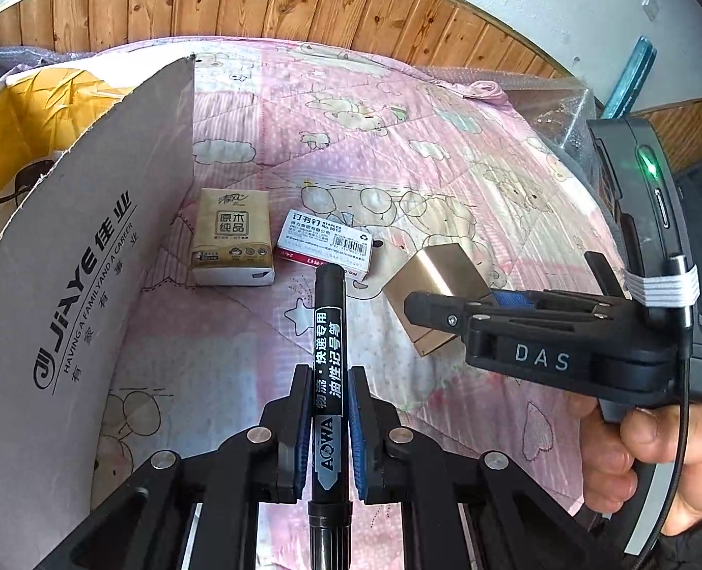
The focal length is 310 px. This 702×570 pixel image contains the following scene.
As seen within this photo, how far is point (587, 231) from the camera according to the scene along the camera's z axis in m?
0.447

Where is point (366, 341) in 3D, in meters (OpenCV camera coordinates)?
(0.010, 0.037, 0.205)

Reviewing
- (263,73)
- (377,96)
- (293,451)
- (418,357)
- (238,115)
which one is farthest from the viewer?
(377,96)

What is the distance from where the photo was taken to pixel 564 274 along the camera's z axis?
33.7cm

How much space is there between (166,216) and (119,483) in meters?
0.180

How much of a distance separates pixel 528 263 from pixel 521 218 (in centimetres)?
8.3

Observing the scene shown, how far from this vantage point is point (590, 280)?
361 millimetres

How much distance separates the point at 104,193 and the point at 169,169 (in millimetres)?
76

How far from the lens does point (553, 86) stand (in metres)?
0.587

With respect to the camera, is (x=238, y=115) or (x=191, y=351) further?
(x=238, y=115)

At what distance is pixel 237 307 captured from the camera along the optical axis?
195 mm

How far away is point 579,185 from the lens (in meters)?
0.502

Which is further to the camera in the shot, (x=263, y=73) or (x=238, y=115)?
(x=263, y=73)

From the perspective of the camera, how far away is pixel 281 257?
219mm

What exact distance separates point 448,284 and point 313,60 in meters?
0.503

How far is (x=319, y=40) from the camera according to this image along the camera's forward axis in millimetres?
471

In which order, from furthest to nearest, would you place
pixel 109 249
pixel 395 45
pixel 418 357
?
pixel 395 45 → pixel 418 357 → pixel 109 249

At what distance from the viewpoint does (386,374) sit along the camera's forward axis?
0.197m

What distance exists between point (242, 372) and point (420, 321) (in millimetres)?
108

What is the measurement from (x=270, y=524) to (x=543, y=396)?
237 millimetres

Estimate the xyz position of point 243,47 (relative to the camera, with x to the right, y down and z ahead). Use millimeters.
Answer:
(-180, -425, 414)

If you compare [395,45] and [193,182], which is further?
[395,45]

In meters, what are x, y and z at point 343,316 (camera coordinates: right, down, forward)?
(-0.003, 0.012, 0.124)
